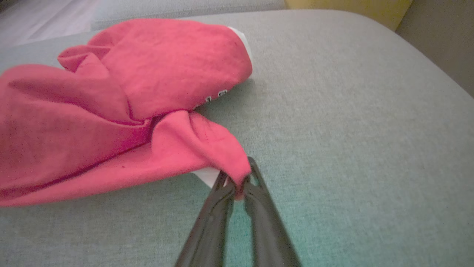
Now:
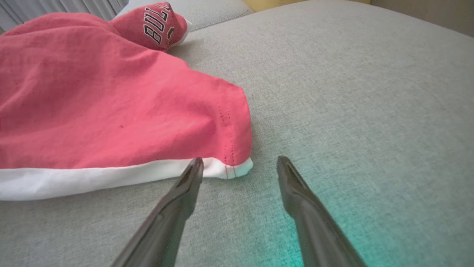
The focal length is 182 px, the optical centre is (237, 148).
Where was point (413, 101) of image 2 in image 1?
[401, 155]
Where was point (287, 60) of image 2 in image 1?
[307, 83]
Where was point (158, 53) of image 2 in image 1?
moved
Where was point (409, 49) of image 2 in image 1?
[415, 101]
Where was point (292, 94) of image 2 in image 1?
[304, 122]
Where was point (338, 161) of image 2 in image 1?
[327, 193]
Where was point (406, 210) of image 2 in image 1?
[366, 243]
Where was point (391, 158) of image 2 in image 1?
[367, 200]
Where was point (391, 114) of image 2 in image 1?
[380, 162]
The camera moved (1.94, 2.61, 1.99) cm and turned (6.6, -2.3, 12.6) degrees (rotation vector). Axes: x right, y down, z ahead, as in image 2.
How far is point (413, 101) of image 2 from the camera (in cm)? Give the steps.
Same point in image 1: (401, 155)
Lens distortion: too large to triangulate
Estimated depth ~ 13.2 cm
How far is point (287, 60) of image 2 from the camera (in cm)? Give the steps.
Same point in image 1: (307, 83)
Lens distortion: small
Corrected for the turn = (307, 83) rotated by (-6.6, 2.3, -12.6) degrees = (299, 91)
Shift in y = 91 - 60 = 31 px
Pixels from centre = 91 - 148 = -57 px
Depth = (focal length * move down - pixels from centre * move ahead) / shift = (182 * 2.61 - (-57) * 1.99) / 31 = (475.02 - (-113.43)) / 31 = 588.45 / 31 = 19.0 cm
